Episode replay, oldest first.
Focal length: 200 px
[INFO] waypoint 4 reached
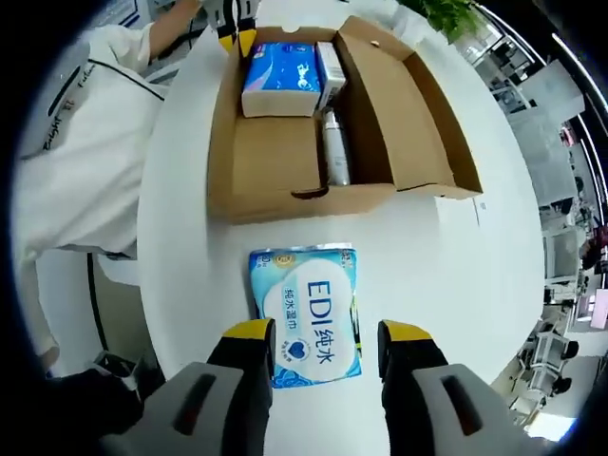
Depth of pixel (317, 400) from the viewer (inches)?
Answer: 7.7 inches.
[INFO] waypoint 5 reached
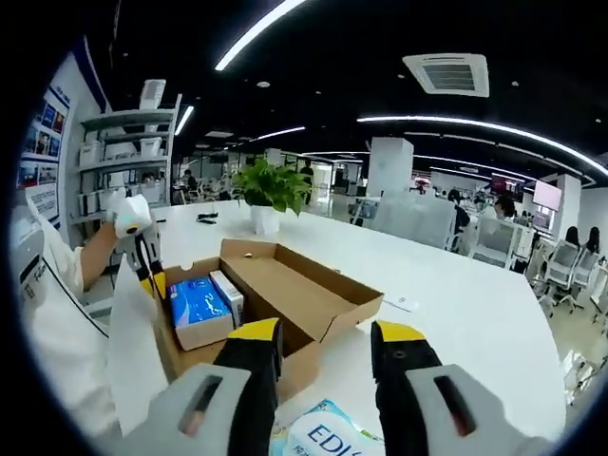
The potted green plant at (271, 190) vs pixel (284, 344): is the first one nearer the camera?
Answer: No.
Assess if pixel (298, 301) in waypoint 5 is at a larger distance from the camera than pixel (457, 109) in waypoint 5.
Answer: No.
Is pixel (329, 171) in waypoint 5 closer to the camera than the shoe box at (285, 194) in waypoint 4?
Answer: No.
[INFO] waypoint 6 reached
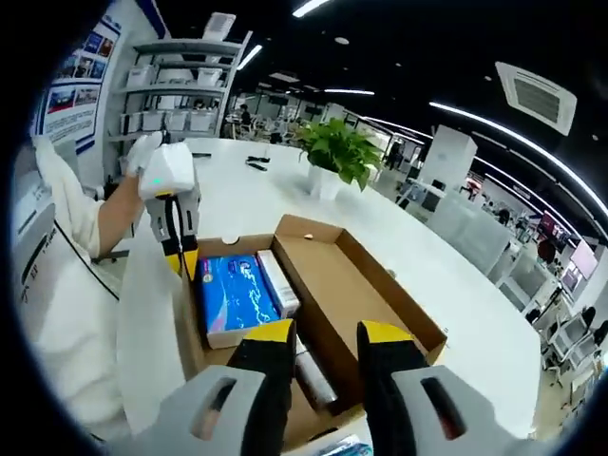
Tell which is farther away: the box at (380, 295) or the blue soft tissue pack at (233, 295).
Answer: The box.
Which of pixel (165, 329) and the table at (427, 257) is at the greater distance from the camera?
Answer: The table at (427, 257).
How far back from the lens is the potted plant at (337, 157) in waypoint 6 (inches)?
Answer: 27.0 inches.
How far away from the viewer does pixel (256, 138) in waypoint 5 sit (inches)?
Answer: 198.7 inches.
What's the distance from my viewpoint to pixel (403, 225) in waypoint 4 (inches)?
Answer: 10.3 inches.
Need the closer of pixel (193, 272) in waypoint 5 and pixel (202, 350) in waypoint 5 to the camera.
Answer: Pixel (202, 350) in waypoint 5.
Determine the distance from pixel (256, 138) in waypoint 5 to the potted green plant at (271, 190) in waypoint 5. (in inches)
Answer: 203.4 inches.
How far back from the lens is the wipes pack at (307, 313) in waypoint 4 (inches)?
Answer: 6.2 inches.
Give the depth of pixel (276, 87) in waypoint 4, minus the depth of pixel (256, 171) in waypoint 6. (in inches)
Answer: -27.5 inches.
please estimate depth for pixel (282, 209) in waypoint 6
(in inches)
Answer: 24.8 inches.
